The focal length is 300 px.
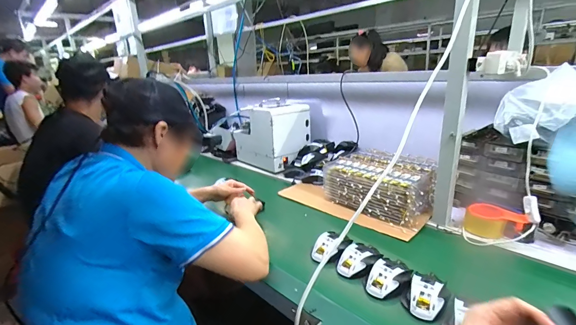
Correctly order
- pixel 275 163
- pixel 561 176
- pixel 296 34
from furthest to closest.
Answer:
pixel 296 34, pixel 275 163, pixel 561 176

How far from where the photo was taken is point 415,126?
991 mm

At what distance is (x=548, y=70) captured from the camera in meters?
0.72

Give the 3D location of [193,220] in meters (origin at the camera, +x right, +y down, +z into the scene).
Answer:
(-0.181, 0.111, 0.576)

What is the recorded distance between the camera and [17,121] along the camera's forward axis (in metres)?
1.85

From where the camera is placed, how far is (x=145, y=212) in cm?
54.2

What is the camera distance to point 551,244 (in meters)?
0.73

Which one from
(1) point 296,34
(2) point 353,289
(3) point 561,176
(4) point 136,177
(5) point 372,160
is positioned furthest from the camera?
(1) point 296,34

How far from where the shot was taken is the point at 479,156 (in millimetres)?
834

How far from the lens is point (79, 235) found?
0.52 m

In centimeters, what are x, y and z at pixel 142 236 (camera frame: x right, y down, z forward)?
(-26.6, 13.5, 54.9)

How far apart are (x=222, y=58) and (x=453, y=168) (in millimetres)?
1902

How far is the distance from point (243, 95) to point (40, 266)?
1.28m

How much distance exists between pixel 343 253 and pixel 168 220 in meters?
0.38

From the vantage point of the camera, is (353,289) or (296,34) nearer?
(353,289)

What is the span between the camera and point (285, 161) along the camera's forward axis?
1.29 m

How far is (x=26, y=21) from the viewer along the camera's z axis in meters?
2.10

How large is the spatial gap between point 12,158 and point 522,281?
1.90 meters

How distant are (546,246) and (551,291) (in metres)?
0.10

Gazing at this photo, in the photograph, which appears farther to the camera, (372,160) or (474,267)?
(372,160)

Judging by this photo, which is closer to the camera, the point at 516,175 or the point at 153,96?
the point at 153,96

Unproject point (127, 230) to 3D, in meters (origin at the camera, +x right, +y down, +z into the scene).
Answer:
(-0.289, 0.123, 0.541)

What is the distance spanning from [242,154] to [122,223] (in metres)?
0.89
